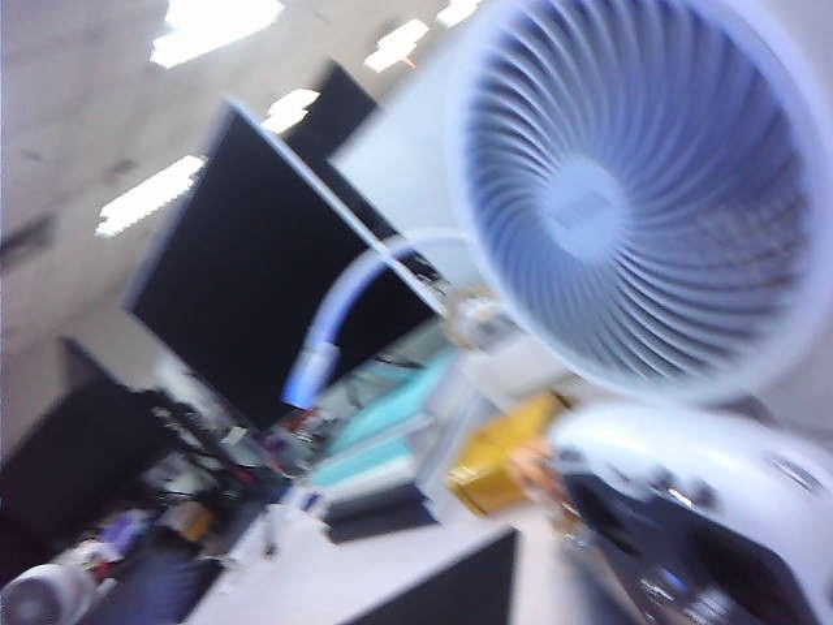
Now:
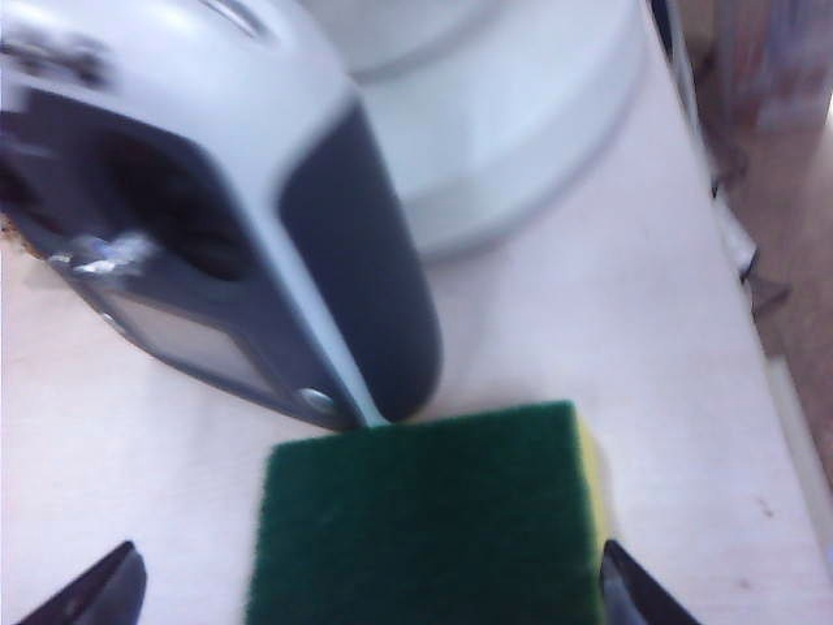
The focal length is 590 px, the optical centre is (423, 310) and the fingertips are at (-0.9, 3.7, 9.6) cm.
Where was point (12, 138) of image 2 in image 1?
[629, 509]
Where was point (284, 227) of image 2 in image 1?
[831, 609]
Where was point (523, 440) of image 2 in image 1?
out of view
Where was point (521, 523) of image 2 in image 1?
out of view
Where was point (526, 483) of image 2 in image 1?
out of view
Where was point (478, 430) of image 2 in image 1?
out of view
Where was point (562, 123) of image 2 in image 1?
out of view
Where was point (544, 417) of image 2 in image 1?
out of view
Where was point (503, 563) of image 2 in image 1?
out of view
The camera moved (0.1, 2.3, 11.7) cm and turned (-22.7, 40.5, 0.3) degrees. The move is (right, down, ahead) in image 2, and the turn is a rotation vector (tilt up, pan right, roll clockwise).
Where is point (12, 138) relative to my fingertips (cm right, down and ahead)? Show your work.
Same point in image 1: (629, 509)
Lens distortion: small
Corrected for the turn = (629, 509) rotated by (22.7, -40.5, -0.3) degrees = (188, 259)
Shift in x = 188 − 12 = 176 px
Pixels from centre = 188 − 423 = -235 px
Depth = (focal length × move right − pixels from centre × move ahead) / shift = (590 × 0.1 − (-235) × 11.7) / 176 = (59 − (-2749.5)) / 176 = 2808.5 / 176 = 16.0 cm
Right of the camera = (x − centre x) × depth / focal length = (12 − 423) × 16.0 / 590 = -11.1 cm
Down from the camera = (y − centre y) × depth / focal length = (138 − 310) × 16.0 / 590 = -4.7 cm
Offset = (right, down, depth) − fingertips = (-11.1, -4.7, 16.0) − (-0.9, 3.7, 9.6) = (-10.2, -8.4, 6.4) cm
Between the fingers? no
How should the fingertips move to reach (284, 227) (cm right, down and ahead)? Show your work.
Same point in image 1: (831, 609)
Lens distortion: small
Corrected for the turn = (831, 609) rotated by (22.7, -40.5, -0.3) degrees = (346, 320)
Shift in y = 320 − 227 = 93 px
Pixels from centre = 320 − 310 = 10 px
Depth = (focal length × move down − pixels from centre × move ahead) / shift = (590 × 2.3 − 10 × 11.7) / 93 = (1357 − 117) / 93 = 1240 / 93 = 13.3 cm
Right of the camera = (x − centre x) × depth / focal length = (284 − 423) × 13.3 / 590 = -3.1 cm
Down from the camera = (y − centre y) × depth / focal length = (227 − 310) × 13.3 / 590 = -1.9 cm
Offset = (right, down, depth) − fingertips = (-3.1, -1.9, 13.3) − (-0.9, 3.7, 9.6) = (-2.2, -5.6, 3.7) cm
Between the fingers? no
